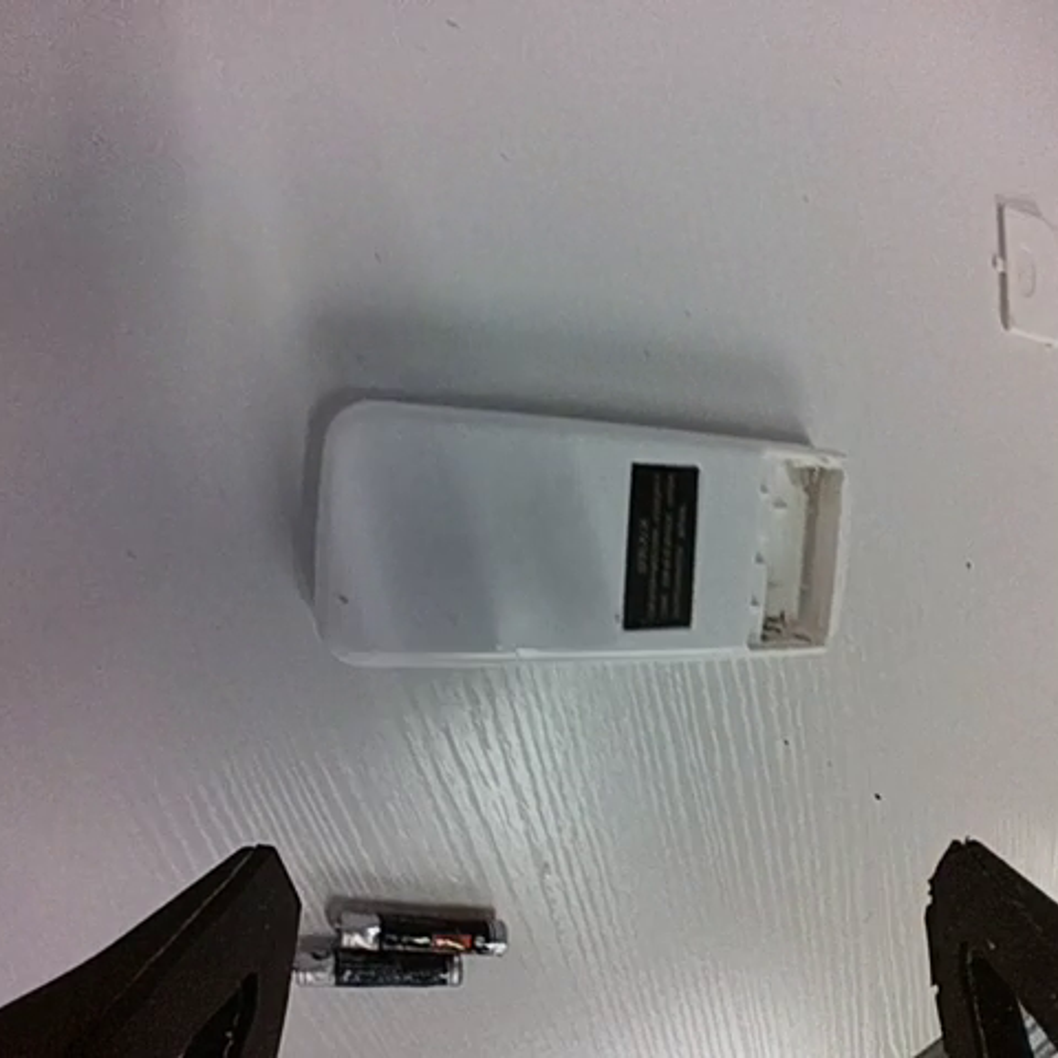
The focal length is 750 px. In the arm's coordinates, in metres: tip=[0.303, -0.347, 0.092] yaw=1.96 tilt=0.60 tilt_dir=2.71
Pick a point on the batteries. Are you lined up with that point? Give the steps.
Batteries: pixel (400, 948)
Spot straight below the gripper: (447, 727)
Offset right in the picture ≈ -0.018 m
Offset up in the picture ≈ -0.055 m
Picture right, in the arm's axes = (cos(yaw), sin(yaw)) = (cos(1.96), sin(1.96)) = (-0.379, 0.925)
Picture up, in the arm's axes = (-sin(yaw), cos(yaw)) = (-0.925, -0.379)
Move = offset right * picture right + offset up * picture up = -0.018 * (-0.379, 0.925) + (-0.055) * (-0.925, -0.379) = (0.058, 0.004) m
Goal = tip + move = (0.303, -0.347) + (0.058, 0.004) = (0.361, -0.343) m
Distance to move = sqrt(0.058^2 + 0.004^2) = 0.058 m
Lined up (within 0.02 m)? 0.058 >= 0.02, so no
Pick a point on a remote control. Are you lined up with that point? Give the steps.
Remote control: pixel (565, 536)
Spot straight below the gripper: (447, 727)
Offset right in the picture ≈ 0.022 m
Offset up in the picture ≈ 0.046 m
Picture right, in the arm's axes = (cos(yaw), sin(yaw)) = (cos(1.96), sin(1.96)) = (-0.379, 0.925)
Picture up, in the arm's axes = (-sin(yaw), cos(yaw)) = (-0.925, -0.379)
Move = offset right * picture right + offset up * picture up = 0.022 * (-0.379, 0.925) + 0.046 * (-0.925, -0.379) = (-0.051, 0.003) m
Goal = tip + move = (0.303, -0.347) + (-0.051, 0.003) = (0.252, -0.344) m
Distance to move = sqrt((-0.051)^2 + 0.003^2) = 0.051 m
Lined up (within 0.02 m)? 0.051 >= 0.02, so no
